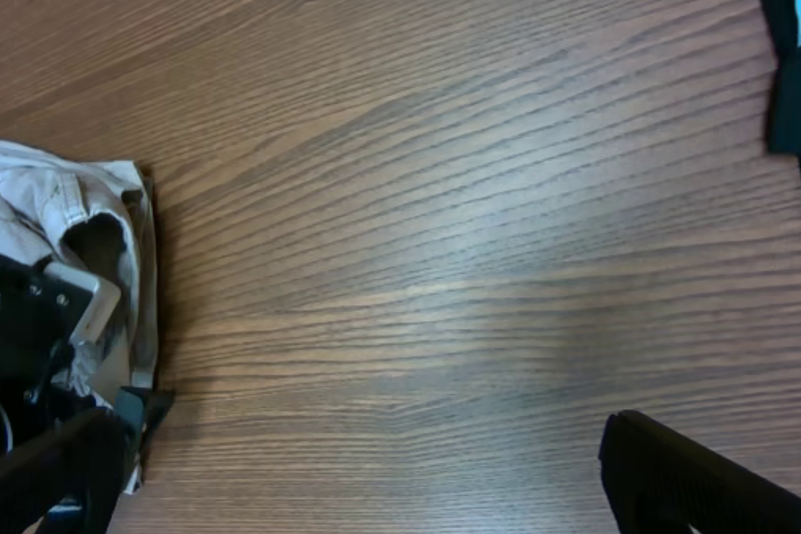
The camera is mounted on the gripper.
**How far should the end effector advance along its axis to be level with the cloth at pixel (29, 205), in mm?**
240mm forward.

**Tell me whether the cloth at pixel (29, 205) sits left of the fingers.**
yes

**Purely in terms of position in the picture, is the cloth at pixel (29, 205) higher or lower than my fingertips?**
Higher.

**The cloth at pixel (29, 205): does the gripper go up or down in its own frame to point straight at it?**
Down.

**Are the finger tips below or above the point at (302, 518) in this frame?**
Above.

